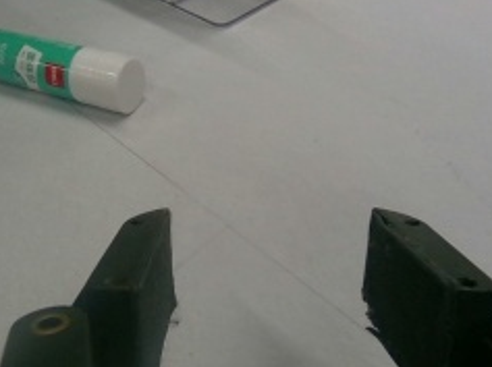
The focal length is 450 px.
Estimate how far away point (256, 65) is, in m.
0.239
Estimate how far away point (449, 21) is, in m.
0.262
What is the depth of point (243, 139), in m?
0.202
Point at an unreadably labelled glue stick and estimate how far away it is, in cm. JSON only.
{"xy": [94, 77], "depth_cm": 20.2}
